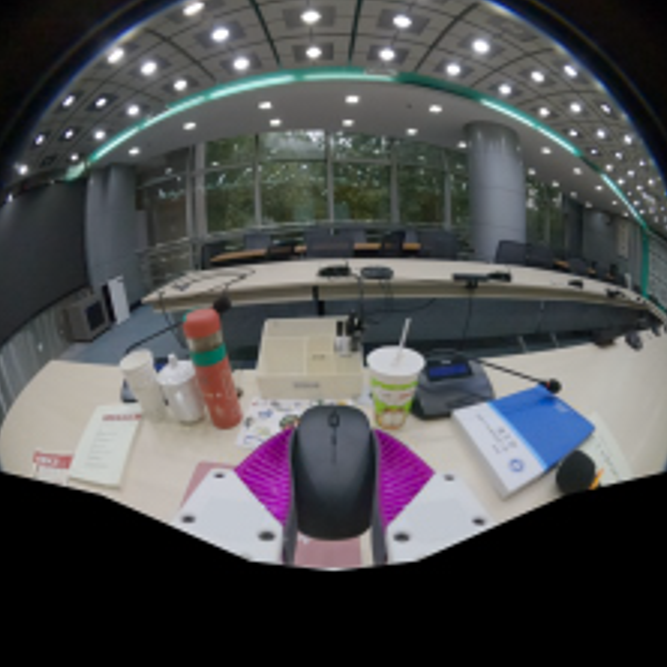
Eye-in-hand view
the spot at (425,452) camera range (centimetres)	39
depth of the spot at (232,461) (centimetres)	38
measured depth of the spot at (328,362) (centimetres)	55
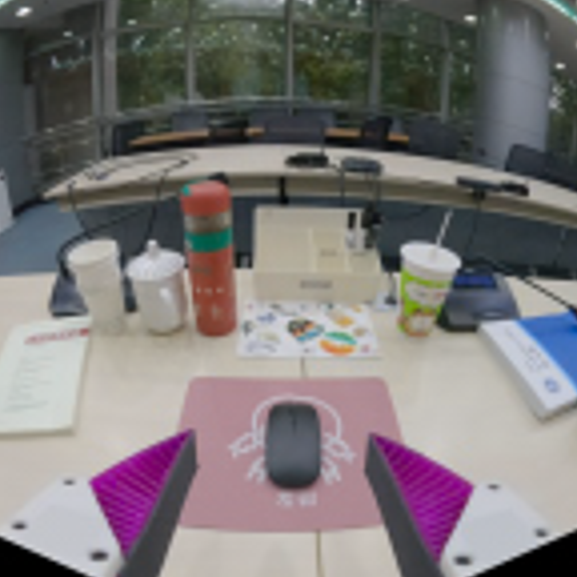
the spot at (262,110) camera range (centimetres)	440
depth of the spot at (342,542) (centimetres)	26
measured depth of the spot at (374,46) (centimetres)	422
